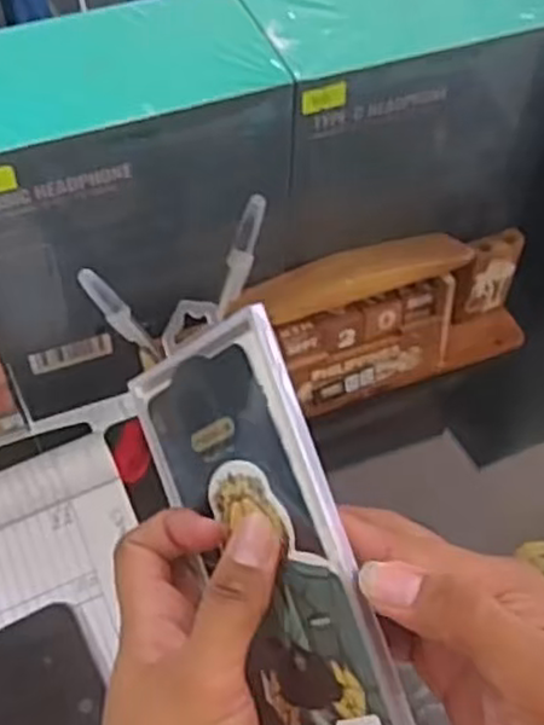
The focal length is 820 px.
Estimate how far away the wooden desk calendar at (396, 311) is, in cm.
49.2
